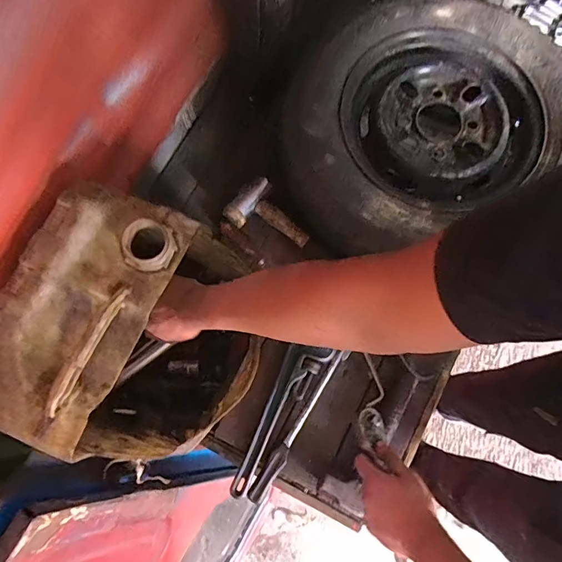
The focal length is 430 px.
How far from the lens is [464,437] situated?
132.3cm

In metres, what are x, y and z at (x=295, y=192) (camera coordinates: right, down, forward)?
(0.023, -0.146, 0.709)

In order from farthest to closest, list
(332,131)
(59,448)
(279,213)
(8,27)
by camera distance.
(279,213) > (332,131) > (59,448) > (8,27)

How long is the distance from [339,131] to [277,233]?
0.659ft

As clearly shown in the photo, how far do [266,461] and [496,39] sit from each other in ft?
2.628

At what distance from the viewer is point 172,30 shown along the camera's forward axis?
0.614 meters

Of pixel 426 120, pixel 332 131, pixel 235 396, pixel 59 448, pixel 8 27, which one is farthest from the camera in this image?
pixel 426 120

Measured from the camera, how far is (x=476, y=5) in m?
0.726

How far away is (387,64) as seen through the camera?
0.711 metres

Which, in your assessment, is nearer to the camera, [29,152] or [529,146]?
[29,152]

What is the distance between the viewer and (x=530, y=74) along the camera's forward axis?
2.345ft

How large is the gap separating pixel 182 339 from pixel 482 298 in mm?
409

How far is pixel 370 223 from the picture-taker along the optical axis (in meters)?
0.651

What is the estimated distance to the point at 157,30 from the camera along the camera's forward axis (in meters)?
0.597

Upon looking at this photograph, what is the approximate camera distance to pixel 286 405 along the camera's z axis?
27.73 inches

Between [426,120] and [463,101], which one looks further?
[426,120]

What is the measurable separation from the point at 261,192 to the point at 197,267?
0.600ft

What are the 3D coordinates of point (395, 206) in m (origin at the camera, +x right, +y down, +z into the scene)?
(0.175, -0.115, 0.655)

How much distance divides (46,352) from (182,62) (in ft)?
1.538

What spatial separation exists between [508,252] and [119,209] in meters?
0.397

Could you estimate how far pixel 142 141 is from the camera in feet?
2.067

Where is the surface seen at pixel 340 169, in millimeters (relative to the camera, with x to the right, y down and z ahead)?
(93, -174, 663)
